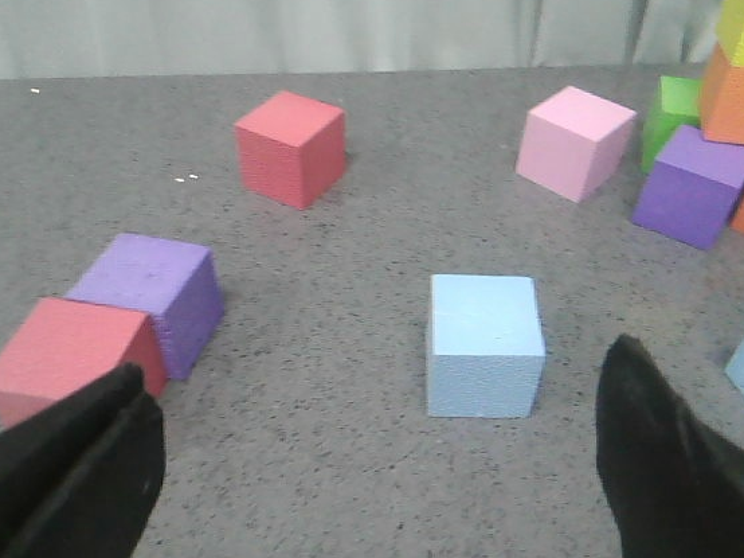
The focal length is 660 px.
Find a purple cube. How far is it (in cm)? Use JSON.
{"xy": [696, 182], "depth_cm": 46.7}
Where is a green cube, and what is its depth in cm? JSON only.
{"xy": [674, 101], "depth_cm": 53.5}
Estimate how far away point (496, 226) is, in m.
0.515
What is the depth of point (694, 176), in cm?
46.6
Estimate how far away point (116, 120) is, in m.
0.621
